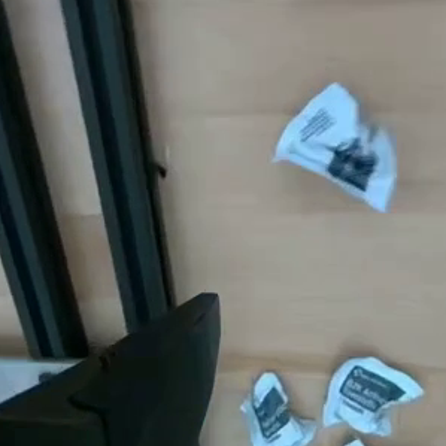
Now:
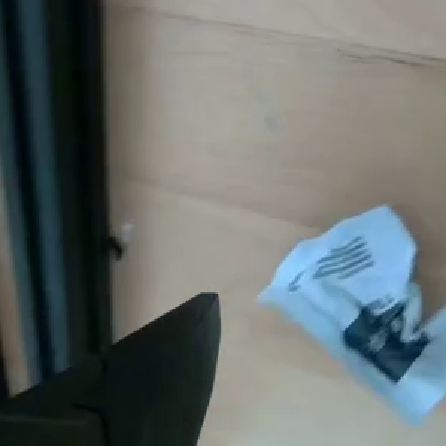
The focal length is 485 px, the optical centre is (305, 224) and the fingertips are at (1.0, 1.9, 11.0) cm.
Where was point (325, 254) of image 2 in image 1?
[305, 124]
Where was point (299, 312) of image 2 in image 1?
[298, 165]
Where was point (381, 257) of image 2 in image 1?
[338, 116]
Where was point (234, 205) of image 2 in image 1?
[240, 114]
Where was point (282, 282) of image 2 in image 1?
[283, 150]
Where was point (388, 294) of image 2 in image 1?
[347, 137]
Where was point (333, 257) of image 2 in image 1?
[309, 124]
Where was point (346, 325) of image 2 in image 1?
[328, 164]
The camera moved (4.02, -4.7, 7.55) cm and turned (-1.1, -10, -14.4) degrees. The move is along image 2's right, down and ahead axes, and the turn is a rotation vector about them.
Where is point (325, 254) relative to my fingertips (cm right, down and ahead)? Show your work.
Same point in image 1: (305, 124)
Lens distortion: small
Without the rotation = (305, 124) rotated by (1.1, 10, 14.4) degrees = (417, 126)
Shift in y = 126 - 254 = -128 px
Pixels from centre = 126 - 224 = -98 px
Depth = (focal length × move down - pixels from centre × move ahead) / shift = (485 × (-4.7) - (-98) × 7.55) / (-128) = (-2279.5 - (-739.9)) / (-128) = -1539.6 / (-128) = 12.0 cm
Right of the camera = (x - centre x) × depth / focal length = (325 - 305) × 12.0 / 485 = 0.5 cm
Down from the camera = (y - centre y) × depth / focal length = (254 - 224) × 12.0 / 485 = 0.7 cm
From the fingertips = (right, down, depth) - fingertips = (0.5, 0.7, 12.0) - (1.0, 1.9, 11.0) = (-0.5, -1.2, 1.0) cm
Is that point where the fingertips would close? maybe
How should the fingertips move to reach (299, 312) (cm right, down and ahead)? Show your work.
Same point in image 1: (298, 165)
Lens distortion: small
Without the rotation = (298, 165) rotated by (1.1, 10, 14.4) degrees = (399, 165)
Shift in y = 165 - 312 = -147 px
Pixels from centre = 165 - 224 = -59 px
Depth = (focal length × move down - pixels from centre × move ahead) / shift = (485 × (-4.7) - (-59) × 7.55) / (-147) = (-2279.5 - (-445.45)) / (-147) = -1834.05 / (-147) = 12.5 cm
Right of the camera = (x - centre x) × depth / focal length = (299 - 305) × 12.5 / 485 = -0.2 cm
Down from the camera = (y - centre y) × depth / focal length = (312 - 224) × 12.5 / 485 = 2.3 cm
From the fingertips = (right, down, depth) - fingertips = (-0.2, 2.3, 12.5) - (1.0, 1.9, 11.0) = (-1.2, 0.4, 1.5) cm
Is that point where the fingertips would close? maybe
